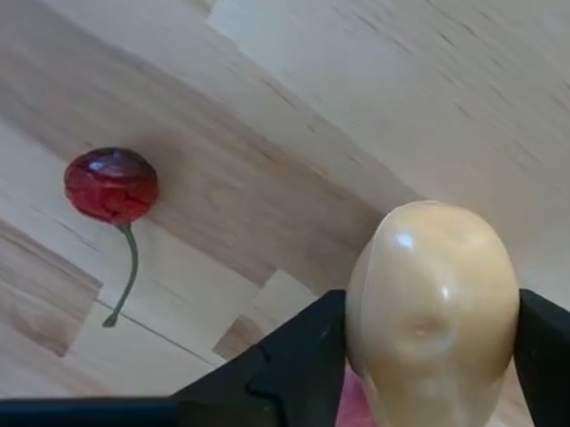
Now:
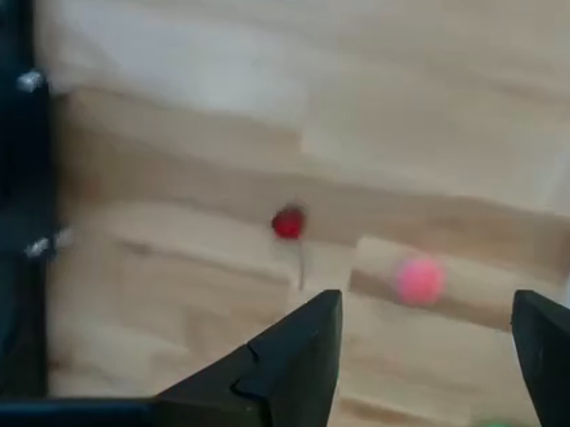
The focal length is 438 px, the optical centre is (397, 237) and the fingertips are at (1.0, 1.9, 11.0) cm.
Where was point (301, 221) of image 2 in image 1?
[144, 192]
